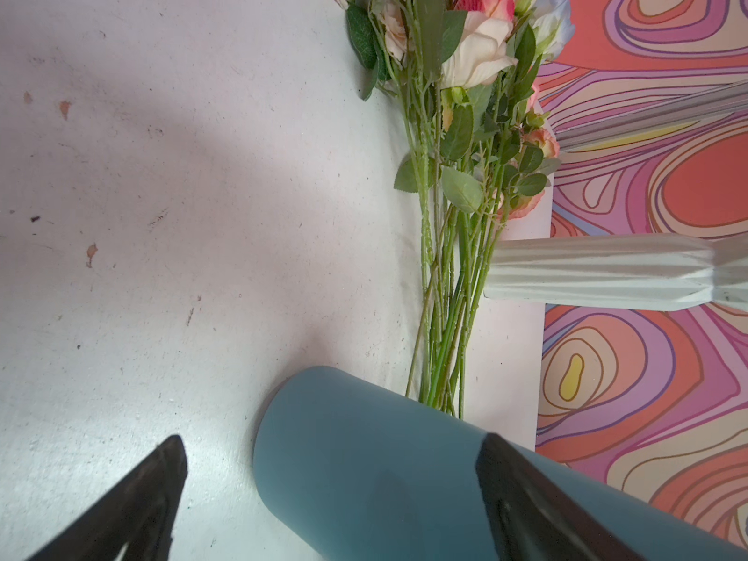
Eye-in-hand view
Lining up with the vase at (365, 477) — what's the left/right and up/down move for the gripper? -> Jog 0.016 m right and 0.060 m down.
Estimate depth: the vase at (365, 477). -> Maybe 0.150 m.
